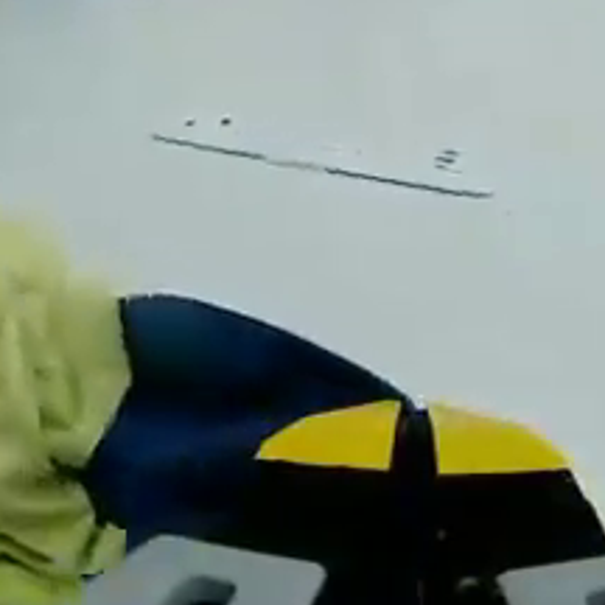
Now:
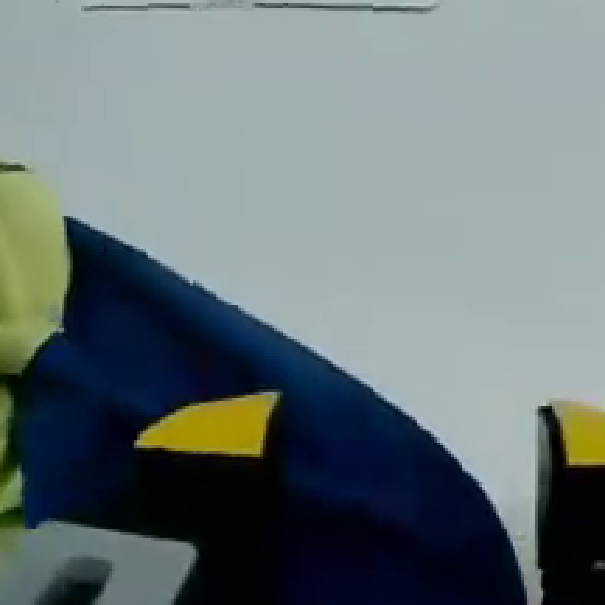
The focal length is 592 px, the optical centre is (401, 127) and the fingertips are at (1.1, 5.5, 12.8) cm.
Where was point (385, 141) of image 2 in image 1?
[441, 324]
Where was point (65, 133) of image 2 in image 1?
[138, 261]
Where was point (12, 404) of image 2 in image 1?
[79, 484]
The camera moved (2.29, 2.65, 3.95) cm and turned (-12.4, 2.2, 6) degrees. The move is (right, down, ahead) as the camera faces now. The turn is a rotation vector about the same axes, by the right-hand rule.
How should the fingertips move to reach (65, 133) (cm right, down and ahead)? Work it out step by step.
Match in image 1: (138, 261)
Lens distortion: too large to triangulate
Depth by eye ~ 29.6 cm
Right of the camera ~ -18.9 cm
Down from the camera ~ 0.3 cm
From the fingertips = (right, down, depth) - fingertips = (-18.9, 0.3, 29.6) - (1.1, 5.5, 12.8) = (-20.0, -5.2, 16.8) cm
Between the fingers? no
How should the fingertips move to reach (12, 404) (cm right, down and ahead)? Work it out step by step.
Match in image 1: (79, 484)
Lens distortion: too large to triangulate
Depth by eye ~ 14.4 cm
Right of the camera ~ -12.4 cm
Down from the camera ~ 8.9 cm
From the fingertips = (right, down, depth) - fingertips = (-12.4, 8.9, 14.4) - (1.1, 5.5, 12.8) = (-13.5, 3.4, 1.6) cm
Between the fingers? no
